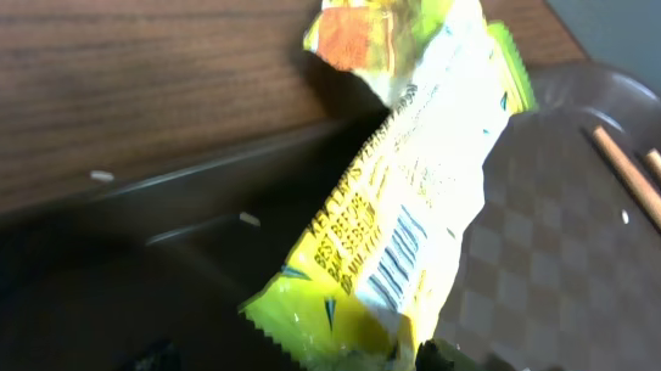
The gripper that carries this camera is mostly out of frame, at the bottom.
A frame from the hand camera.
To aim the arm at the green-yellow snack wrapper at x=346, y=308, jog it 1 centimeter to the right and 2 centimeters up.
